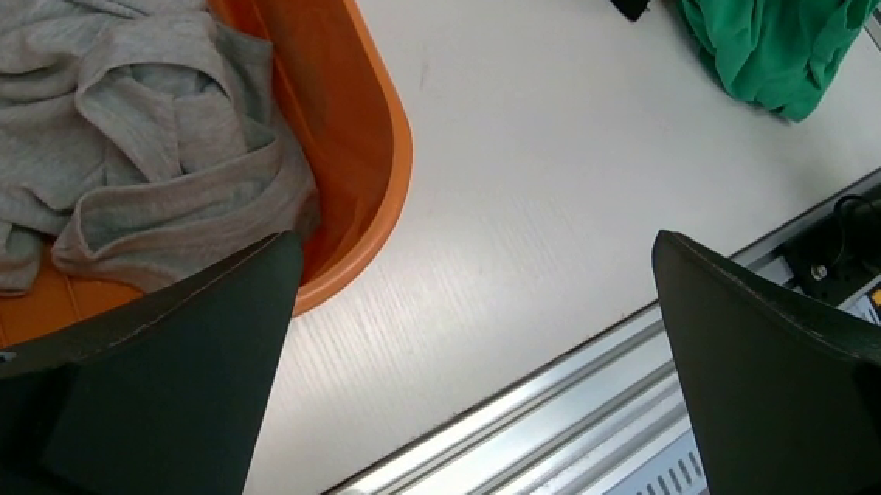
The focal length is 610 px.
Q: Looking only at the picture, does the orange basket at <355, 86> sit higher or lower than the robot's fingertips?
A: Higher
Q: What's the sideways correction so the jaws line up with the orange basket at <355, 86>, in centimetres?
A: 5.6 to the left
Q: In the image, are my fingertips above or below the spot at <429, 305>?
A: Above
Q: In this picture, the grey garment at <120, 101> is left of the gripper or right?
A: left
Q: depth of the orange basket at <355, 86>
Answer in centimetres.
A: 28.1
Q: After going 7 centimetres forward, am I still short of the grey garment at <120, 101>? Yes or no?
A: Yes
